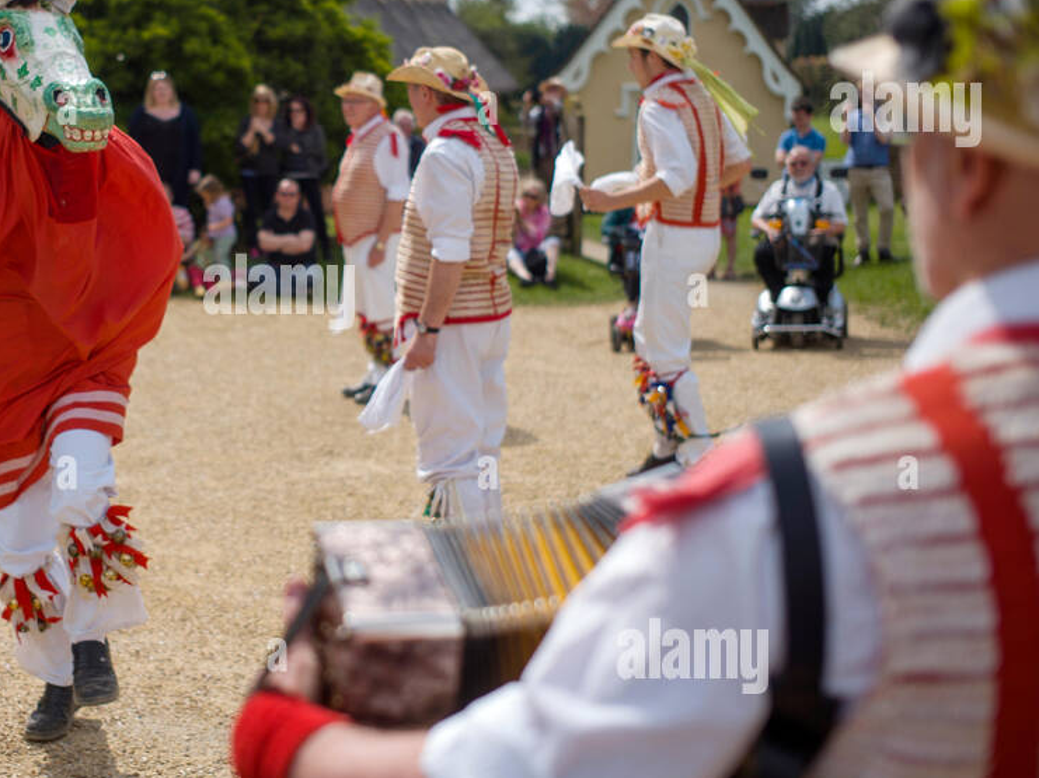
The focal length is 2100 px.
Input: Estimate how far from the lens the green painted horse mask is. (Unit: m) A rough figure will do.
Output: 4.7
Input: The white trousers at pixel x=44, y=548 is how far from the camera in m? A rough figure will do.
Output: 4.8
Input: The green painted horse mask at pixel x=42, y=62 is how far from the white trousers at pixel x=44, y=548 in m? A rough figure will do.
Output: 1.1
